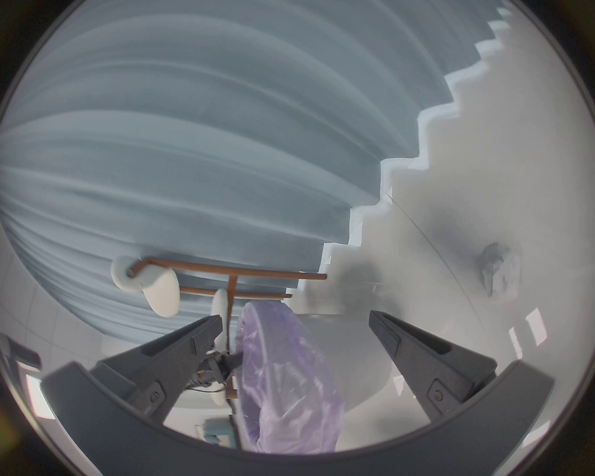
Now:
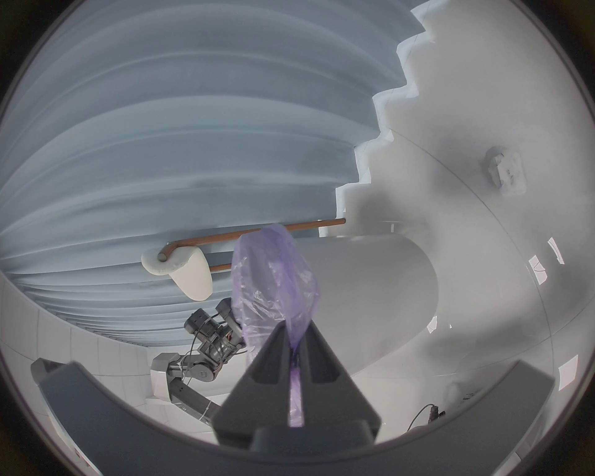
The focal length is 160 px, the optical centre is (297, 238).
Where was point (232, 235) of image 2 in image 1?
[207, 267]
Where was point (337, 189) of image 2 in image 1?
[326, 244]
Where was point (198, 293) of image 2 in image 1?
[164, 311]
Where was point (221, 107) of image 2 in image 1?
[220, 143]
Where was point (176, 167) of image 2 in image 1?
[163, 189]
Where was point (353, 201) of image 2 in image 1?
[338, 260]
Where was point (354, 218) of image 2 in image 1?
[335, 278]
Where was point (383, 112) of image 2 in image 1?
[388, 179]
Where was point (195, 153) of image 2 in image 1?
[186, 180]
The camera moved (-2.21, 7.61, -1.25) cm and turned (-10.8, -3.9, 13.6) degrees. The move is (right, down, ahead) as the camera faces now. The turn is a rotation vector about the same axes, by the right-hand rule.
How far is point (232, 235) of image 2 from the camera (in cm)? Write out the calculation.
In image 1: (207, 267)
Lens distortion: too large to triangulate
Estimated depth ~ 50.7 cm
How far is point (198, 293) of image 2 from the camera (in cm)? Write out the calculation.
In image 1: (164, 311)
Lens distortion: too large to triangulate
Estimated depth ~ 68.5 cm
